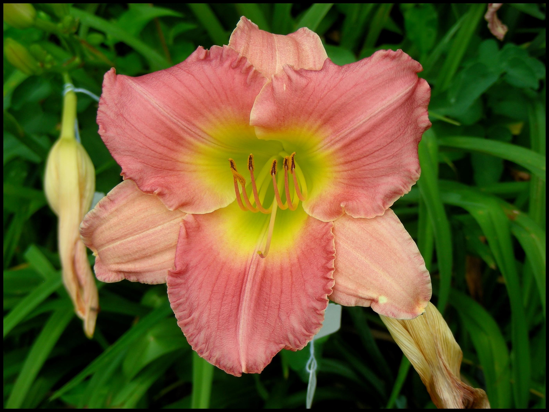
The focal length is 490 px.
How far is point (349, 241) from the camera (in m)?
0.181
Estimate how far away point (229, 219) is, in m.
0.203
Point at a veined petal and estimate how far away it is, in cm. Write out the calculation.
Position in the image: (184, 127)
Edge pixels: (118, 163), (265, 81)
Span in the image = √((265 - 118)² + (163 - 81)²) = 168 px
Real span ≈ 6.2 cm
Distance from the camera = focal length · real span / span in the image = 490 · 6.2 / 168 = 18.1 cm
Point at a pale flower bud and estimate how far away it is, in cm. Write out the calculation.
Position in the image: (70, 215)
Edge pixels: (62, 136), (88, 335)
Span in the image = √((88 - 62)² + (335 - 136)²) = 201 px
Real span ≈ 9.0 cm
Distance from the camera = focal length · real span / span in the image = 490 · 9.0 / 201 = 21.9 cm
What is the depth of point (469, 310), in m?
0.270
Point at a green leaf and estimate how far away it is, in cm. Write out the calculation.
Position in the image: (508, 270)
Edge pixels: (475, 191), (526, 405)
Span in the image = √((526 - 475)² + (405 - 191)²) = 220 px
Real span ≈ 10.6 cm
Distance from the camera = focal length · real span / span in the image = 490 · 10.6 / 220 = 23.6 cm
